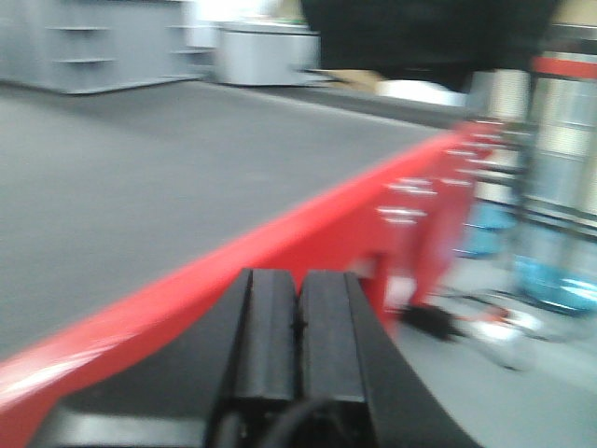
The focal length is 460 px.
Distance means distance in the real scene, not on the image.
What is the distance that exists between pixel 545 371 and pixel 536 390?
14.7cm

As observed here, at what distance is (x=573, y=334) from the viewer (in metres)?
2.070

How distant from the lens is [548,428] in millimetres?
1564

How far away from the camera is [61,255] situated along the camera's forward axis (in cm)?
39.6

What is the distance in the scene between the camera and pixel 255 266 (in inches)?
15.53

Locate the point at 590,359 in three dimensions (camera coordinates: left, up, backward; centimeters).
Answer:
(-125.1, -64.7, -192.2)

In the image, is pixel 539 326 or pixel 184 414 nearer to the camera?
pixel 184 414

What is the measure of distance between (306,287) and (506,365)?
206.2 cm

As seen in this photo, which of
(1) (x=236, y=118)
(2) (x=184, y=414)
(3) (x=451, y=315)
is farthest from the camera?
(3) (x=451, y=315)

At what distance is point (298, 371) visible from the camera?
83mm

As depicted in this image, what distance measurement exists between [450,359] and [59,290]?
1.832 metres

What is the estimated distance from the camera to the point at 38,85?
3.335 feet

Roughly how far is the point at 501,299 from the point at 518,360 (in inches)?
18.72

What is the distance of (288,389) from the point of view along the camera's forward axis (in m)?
0.079

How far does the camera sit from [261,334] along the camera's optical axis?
9.2 cm

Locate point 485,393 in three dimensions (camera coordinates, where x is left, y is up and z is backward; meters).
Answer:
(-0.731, -0.701, -1.719)

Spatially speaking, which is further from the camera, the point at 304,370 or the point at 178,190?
the point at 178,190

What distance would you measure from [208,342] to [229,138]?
73.2 cm

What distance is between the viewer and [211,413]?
62 mm

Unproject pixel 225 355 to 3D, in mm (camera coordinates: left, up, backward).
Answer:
(11, -26, -79)

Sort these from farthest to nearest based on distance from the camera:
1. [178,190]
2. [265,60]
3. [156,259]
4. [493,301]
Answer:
[493,301] > [265,60] > [178,190] > [156,259]

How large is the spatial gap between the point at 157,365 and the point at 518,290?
2.625 metres

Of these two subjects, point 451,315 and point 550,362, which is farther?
point 451,315
